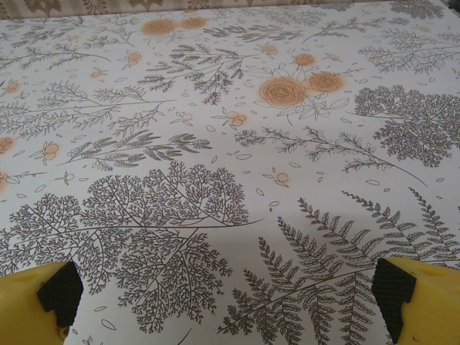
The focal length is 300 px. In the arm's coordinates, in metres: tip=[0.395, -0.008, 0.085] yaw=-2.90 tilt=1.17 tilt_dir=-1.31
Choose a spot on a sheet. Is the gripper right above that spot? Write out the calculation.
Sheet: at (224, 164)
Going straight down, the gripper lands at: (234, 330)
Offset right in the picture ≈ -0.003 m
Offset up in the picture ≈ 0.106 m
Picture right, in the arm's axes = (cos(yaw), sin(yaw)) = (cos(-2.90), sin(-2.90)) = (-0.971, -0.239)
Picture up, in the arm's axes = (-sin(yaw), cos(yaw)) = (0.239, -0.971)
Move = offset right × picture right + offset up × picture up = -0.003 × (-0.971, -0.239) + 0.106 × (0.239, -0.971) = (0.028, -0.102) m
Target = tip + move = (0.395, -0.008) + (0.028, -0.102) = (0.423, -0.110) m
Distance to move = √(0.028² + (-0.102)²) = 0.106 m
Lined up (within 0.02 m)? 0.106 ≥ 0.02, so no
